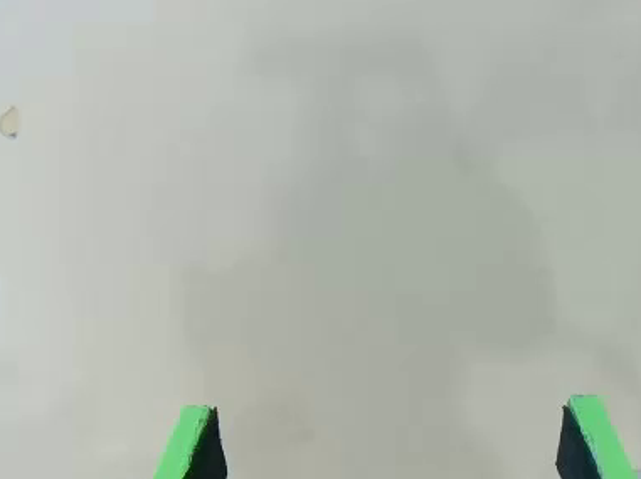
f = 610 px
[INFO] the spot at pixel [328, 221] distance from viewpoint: 26 cm
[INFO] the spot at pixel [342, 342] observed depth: 26 cm
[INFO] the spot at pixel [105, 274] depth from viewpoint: 28 cm
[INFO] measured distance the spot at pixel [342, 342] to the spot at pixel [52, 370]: 15 cm
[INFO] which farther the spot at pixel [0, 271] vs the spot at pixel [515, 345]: the spot at pixel [0, 271]
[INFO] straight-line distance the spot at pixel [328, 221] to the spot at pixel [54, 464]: 19 cm
